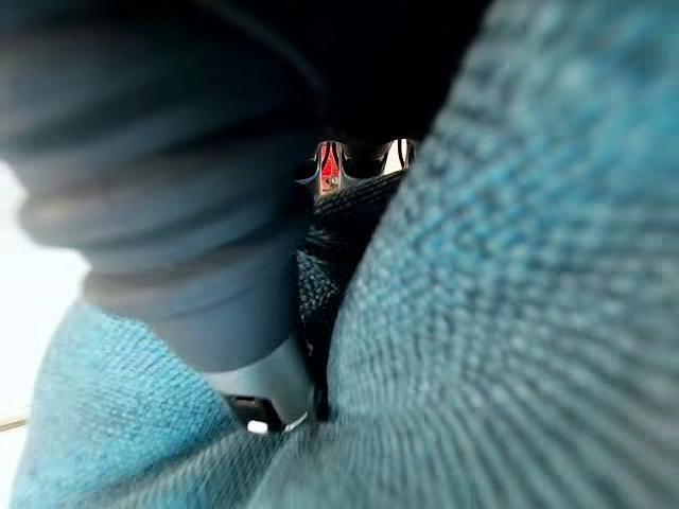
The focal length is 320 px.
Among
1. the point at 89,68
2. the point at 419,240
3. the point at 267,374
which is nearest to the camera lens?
the point at 89,68

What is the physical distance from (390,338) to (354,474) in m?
0.028

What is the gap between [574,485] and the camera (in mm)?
37

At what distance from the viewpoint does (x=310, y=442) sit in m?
0.087

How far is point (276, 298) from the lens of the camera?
0.233ft

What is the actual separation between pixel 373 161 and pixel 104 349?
0.460 feet

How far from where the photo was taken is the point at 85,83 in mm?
37

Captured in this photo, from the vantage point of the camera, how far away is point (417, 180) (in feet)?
0.199

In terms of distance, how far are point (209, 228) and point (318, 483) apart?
0.061 meters

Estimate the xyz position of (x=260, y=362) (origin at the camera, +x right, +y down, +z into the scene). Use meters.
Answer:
(-0.018, 0.024, 0.080)

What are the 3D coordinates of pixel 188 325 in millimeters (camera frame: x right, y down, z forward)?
(-29, 12, 65)

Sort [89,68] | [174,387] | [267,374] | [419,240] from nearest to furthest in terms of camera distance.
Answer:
[89,68] < [419,240] < [267,374] < [174,387]

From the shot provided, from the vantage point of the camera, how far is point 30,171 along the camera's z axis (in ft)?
0.146

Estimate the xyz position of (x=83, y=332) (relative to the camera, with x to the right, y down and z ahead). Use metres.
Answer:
(-0.099, 0.026, 0.127)

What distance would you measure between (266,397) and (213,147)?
0.223 ft

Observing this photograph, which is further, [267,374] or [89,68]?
[267,374]

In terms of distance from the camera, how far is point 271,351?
0.080 meters

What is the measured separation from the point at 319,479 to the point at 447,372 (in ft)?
0.137

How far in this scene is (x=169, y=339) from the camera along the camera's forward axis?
6.8 centimetres

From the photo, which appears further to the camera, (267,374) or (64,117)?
(267,374)

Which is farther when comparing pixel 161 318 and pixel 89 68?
pixel 161 318

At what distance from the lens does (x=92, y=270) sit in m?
0.061
